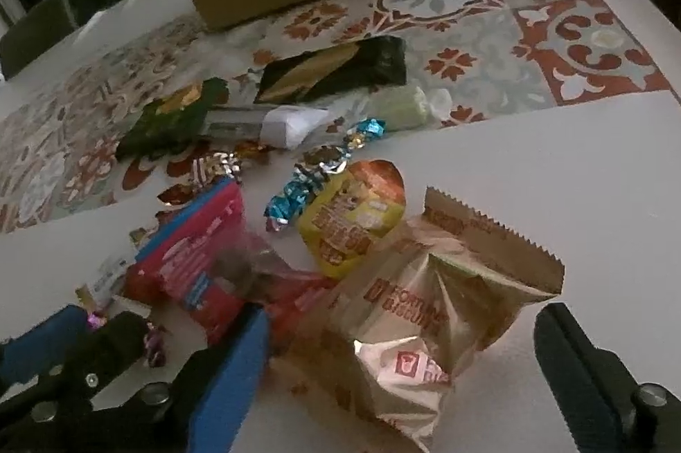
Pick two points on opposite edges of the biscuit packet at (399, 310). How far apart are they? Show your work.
Real size ≈ 4.2 cm
Edges: (350, 272), (469, 365)
Size in the image = √((469 − 350)² + (365 − 272)²) = 151 px
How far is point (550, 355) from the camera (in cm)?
9.5
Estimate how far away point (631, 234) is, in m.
0.14
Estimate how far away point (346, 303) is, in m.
0.11
